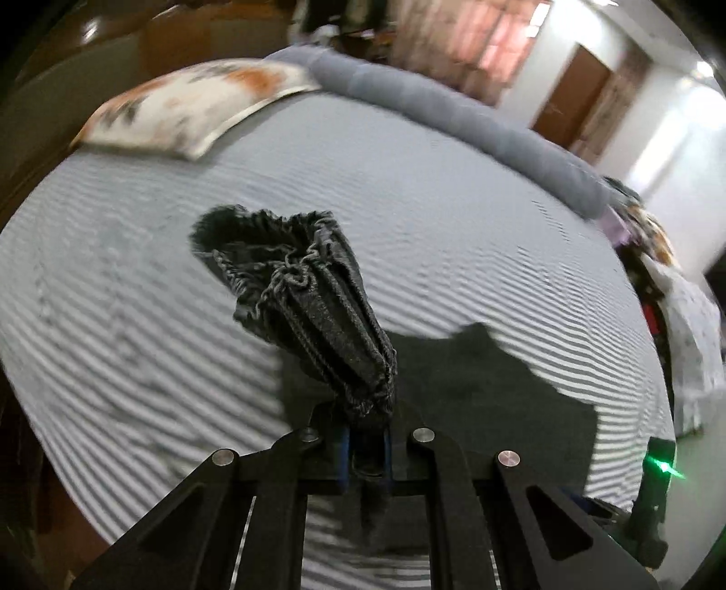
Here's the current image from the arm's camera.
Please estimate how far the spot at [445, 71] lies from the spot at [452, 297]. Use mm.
3409 mm

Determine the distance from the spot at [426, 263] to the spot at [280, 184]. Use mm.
250 mm

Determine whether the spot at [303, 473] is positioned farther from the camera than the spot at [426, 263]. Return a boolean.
false

